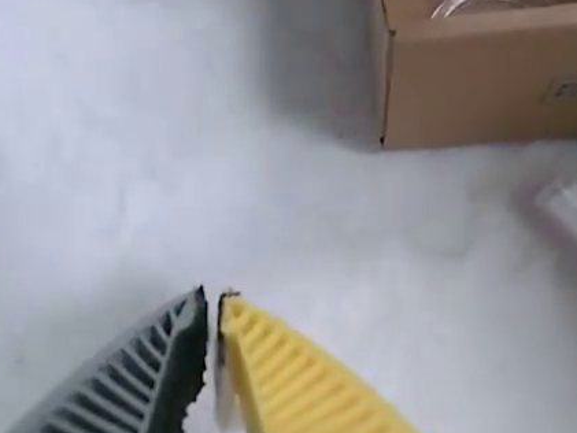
d(pixel 409,50, pixel 151,403) (cm)	8.7
distance between pixel 554,119 and pixel 239,106 (cm)	8.4
depth of pixel 444,232 (cm)	16.2
Distance (pixel 341,84, pixel 444,232) (cm)	5.2
closest to lens, pixel 341,84 or pixel 151,403	pixel 151,403
pixel 409,50 range from camera (cm)	13.1
